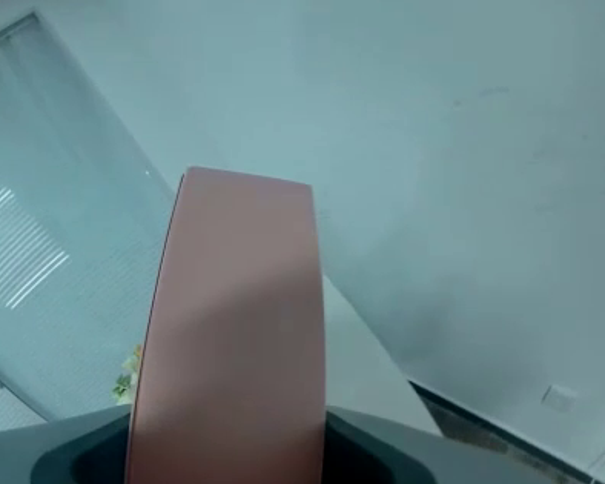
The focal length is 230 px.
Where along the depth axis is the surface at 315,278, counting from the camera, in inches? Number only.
4.2

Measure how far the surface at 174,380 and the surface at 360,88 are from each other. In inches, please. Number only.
21.7

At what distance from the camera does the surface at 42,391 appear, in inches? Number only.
16.5

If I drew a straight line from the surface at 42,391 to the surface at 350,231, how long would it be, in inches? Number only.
53.8

